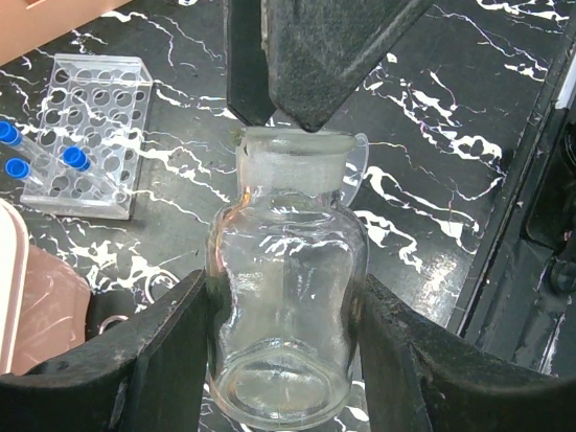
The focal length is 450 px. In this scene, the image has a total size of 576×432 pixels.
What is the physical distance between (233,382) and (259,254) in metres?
0.037

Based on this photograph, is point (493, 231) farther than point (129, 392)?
Yes

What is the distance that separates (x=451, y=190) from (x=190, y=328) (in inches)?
12.91

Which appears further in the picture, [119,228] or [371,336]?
[119,228]

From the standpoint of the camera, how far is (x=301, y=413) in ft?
0.386

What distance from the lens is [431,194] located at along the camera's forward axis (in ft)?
1.241

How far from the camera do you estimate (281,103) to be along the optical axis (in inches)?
3.46

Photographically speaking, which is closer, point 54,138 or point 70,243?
point 70,243

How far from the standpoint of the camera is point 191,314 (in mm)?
104

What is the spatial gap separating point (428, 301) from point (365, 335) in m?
0.272

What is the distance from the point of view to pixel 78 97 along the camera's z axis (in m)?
0.409

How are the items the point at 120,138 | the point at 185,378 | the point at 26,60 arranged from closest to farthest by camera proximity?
1. the point at 185,378
2. the point at 120,138
3. the point at 26,60

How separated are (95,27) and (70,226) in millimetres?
195

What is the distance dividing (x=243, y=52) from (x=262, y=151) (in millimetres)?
44

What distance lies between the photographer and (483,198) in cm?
37.7

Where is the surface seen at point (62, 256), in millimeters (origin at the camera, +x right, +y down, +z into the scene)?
(-186, 34, 371)

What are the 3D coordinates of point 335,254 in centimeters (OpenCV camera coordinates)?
(1.1, 0.9, 10.9)

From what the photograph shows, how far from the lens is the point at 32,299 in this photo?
263 millimetres

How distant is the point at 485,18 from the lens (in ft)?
1.392

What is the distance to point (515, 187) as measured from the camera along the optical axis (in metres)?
0.379

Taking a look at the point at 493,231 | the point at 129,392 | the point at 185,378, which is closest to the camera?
the point at 129,392

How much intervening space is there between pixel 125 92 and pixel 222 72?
8.8 centimetres

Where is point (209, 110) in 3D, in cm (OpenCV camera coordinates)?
(-7.0, -9.4, 40.4)
